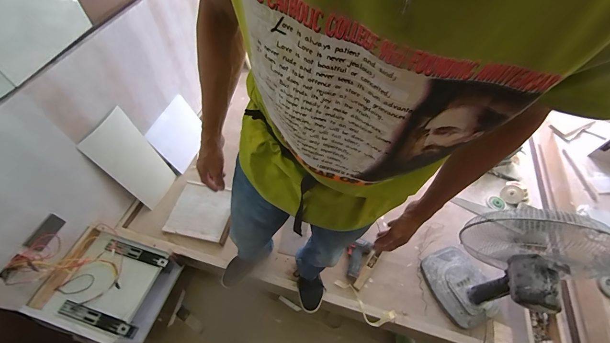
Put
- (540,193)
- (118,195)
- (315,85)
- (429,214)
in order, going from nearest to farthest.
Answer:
(315,85) < (429,214) < (118,195) < (540,193)

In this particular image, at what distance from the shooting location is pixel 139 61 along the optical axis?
121.5cm

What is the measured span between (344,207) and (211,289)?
129.3 centimetres

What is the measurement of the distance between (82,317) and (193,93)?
45.74 inches

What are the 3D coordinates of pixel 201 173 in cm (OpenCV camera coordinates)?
(-23.2, 0.5, 62.3)

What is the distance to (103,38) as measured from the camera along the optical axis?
1017mm

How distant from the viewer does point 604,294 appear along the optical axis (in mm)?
1077

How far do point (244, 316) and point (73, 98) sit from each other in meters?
1.227

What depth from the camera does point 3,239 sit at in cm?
89.6

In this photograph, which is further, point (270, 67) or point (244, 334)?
point (244, 334)

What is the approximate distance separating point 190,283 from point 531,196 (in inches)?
72.07

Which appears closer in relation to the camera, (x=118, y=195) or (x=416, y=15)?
(x=416, y=15)

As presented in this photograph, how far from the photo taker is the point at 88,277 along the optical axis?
111.6 centimetres

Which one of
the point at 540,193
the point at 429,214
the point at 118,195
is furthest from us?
the point at 540,193

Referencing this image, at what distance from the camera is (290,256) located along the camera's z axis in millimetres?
1301

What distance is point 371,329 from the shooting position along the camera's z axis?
147.5 centimetres

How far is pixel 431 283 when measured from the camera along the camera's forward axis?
123.4 centimetres

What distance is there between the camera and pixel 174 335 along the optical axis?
1.423 metres

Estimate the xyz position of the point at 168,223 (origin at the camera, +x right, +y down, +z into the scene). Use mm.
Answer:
(-668, 254, 1362)

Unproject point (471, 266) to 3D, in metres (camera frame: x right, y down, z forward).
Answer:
(0.746, 0.423, 1.247)

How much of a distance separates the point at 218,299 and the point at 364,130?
148.9 cm

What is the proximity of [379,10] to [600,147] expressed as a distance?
1.895 m

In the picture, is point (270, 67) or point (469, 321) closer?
point (270, 67)
